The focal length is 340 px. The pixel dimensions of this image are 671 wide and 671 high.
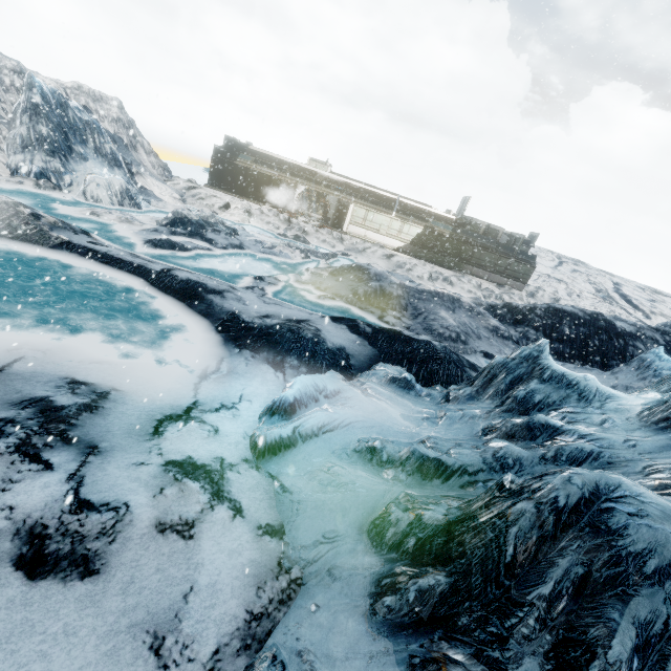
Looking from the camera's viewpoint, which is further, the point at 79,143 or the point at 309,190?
the point at 309,190

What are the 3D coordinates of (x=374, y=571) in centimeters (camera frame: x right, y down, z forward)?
(50, 303, 430)

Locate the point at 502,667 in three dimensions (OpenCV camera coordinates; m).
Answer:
(1.42, 2.83, 2.86)

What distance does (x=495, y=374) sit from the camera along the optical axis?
7.34 metres

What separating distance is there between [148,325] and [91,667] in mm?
8128

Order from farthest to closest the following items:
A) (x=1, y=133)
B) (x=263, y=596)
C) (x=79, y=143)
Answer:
(x=79, y=143), (x=1, y=133), (x=263, y=596)

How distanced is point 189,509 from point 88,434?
230 cm

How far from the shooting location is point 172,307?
10977mm

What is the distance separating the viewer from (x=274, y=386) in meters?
8.56

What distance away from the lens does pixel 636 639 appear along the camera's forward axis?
2547mm

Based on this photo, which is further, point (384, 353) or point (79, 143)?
point (79, 143)

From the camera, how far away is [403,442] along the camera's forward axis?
6395 mm

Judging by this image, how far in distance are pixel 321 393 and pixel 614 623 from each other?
5.87 m

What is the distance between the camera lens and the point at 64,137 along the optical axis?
68.0 ft

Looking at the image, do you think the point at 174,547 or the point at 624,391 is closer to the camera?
the point at 174,547

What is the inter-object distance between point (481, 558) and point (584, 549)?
94 cm

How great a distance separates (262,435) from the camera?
20.9 ft

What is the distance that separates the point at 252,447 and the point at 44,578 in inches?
125

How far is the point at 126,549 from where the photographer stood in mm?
4184

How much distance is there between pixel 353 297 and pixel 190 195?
19381 mm

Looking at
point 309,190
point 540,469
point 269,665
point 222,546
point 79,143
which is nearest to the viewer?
point 269,665

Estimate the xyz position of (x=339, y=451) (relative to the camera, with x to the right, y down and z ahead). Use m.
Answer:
(0.07, 2.23, 6.45)

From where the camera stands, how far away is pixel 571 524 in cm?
316
